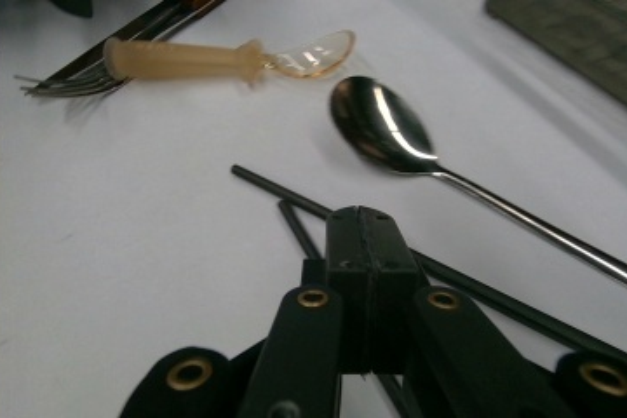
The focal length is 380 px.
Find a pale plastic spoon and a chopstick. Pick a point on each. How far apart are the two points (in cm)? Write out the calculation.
Pale plastic spoon: at (134, 58), depth ≈ 18.8 cm
Chopstick: at (530, 317), depth ≈ 11.8 cm
Offset across the image ≈ 19.2 cm
Depth offset = 18.8 − 11.8 = 7.0 cm
Total distance = √(offset across the image² + depth offset²) = √(19.2² + 7.0²) = 20.4 cm
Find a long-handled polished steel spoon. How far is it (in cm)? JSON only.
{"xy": [378, 126], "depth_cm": 14.8}
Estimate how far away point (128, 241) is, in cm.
15.0
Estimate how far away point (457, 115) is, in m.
0.167
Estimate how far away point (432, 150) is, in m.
0.153
